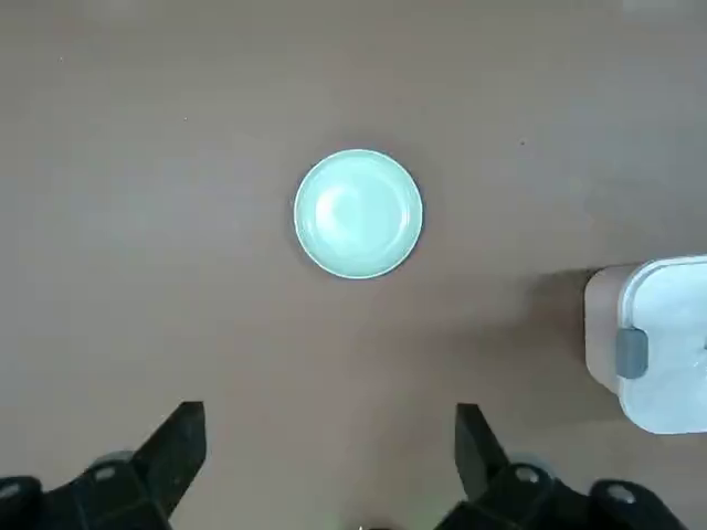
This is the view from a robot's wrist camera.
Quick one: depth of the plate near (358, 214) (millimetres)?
677 mm
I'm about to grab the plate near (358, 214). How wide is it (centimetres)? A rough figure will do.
20 cm
